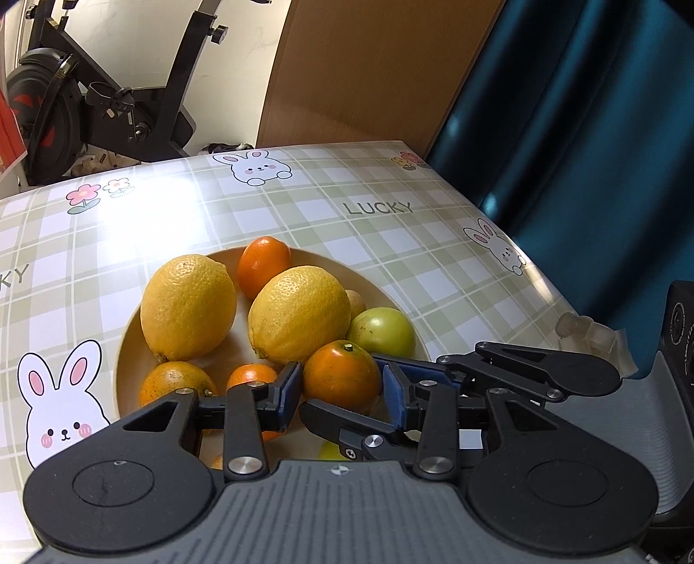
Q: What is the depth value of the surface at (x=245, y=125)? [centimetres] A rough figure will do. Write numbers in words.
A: one hundred three centimetres
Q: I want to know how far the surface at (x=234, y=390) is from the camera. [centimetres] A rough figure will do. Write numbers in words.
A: ten centimetres
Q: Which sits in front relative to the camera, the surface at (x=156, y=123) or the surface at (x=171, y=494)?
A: the surface at (x=171, y=494)
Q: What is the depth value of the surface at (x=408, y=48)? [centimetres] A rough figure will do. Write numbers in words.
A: forty centimetres
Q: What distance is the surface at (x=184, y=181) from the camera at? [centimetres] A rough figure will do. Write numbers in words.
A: twenty-nine centimetres
